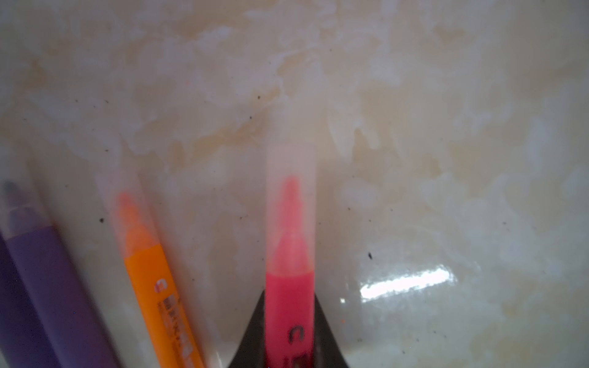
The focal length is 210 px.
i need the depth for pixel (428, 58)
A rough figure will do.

9 centimeters

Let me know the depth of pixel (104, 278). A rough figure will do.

11 centimeters

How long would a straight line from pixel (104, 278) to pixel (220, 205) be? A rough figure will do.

7 centimeters

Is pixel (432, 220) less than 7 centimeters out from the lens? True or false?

False

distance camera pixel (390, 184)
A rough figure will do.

9 centimeters

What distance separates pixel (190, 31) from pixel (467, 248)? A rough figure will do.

15 centimeters

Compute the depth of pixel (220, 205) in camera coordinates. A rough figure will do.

10 centimeters

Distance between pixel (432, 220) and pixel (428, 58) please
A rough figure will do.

7 centimeters

